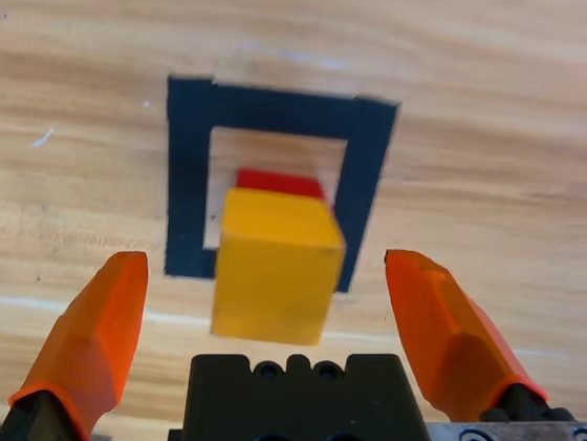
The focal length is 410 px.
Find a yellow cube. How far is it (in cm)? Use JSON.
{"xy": [278, 263], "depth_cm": 12.8}
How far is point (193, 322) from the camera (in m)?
0.241
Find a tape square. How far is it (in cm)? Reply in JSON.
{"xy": [187, 182], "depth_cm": 20.1}
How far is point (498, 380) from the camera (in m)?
0.091
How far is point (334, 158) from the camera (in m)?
0.193
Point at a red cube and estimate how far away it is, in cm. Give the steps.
Location: (280, 182)
Edge pixels: (235, 176), (322, 189)
Span in the image = sqrt((322 - 235)^2 + (189 - 176)^2) = 88 px
Actual span ≈ 4.2 cm
Distance from the camera = focal length * actual span / span in the image = 410 * 4.2 / 88 = 19.6 cm
